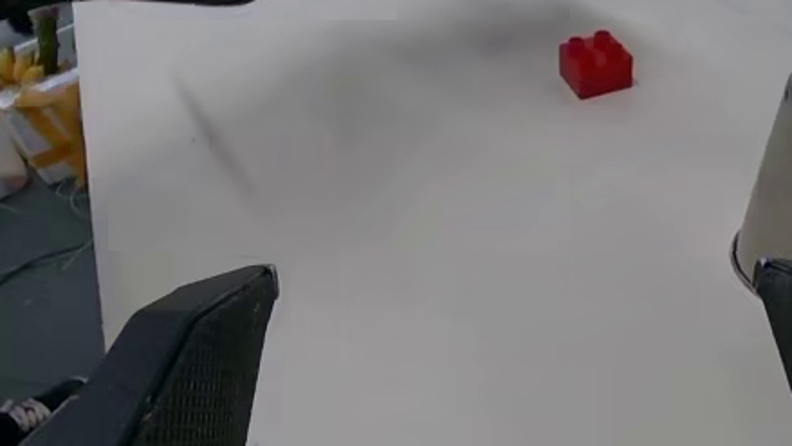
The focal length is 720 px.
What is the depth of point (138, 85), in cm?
45.8
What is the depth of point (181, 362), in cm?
6.9
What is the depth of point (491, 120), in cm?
38.0
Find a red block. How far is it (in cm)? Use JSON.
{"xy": [596, 62], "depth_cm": 37.5}
